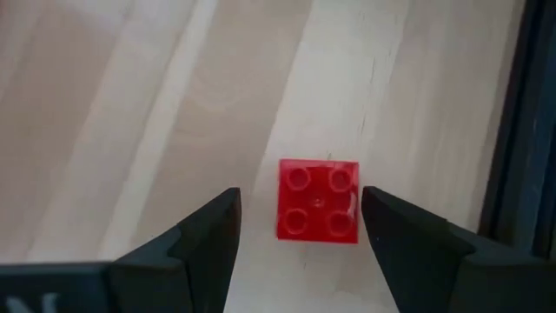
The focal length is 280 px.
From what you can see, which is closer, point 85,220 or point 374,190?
point 374,190

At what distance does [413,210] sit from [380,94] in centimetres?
7.0

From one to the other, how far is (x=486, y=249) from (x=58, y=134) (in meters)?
0.184

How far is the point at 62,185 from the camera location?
0.458ft

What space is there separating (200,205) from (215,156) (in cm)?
2.5

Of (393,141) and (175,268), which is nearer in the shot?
(175,268)

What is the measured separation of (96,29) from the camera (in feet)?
0.501

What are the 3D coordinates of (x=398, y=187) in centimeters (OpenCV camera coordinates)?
(5.4, 1.5, 12.8)

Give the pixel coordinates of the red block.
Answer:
(317, 200)

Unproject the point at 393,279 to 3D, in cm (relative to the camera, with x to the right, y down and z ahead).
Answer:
(3.5, 3.9, 8.6)

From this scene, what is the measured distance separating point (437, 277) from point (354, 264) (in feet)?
0.201

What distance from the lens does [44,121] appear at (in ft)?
0.479

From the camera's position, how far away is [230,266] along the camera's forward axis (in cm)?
8.7

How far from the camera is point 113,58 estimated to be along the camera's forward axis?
14.9cm

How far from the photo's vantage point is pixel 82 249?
0.439 feet

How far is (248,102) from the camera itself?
139 mm

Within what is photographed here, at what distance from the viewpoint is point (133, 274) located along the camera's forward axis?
0.039 meters

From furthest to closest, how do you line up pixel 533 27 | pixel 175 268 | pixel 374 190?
pixel 533 27, pixel 374 190, pixel 175 268
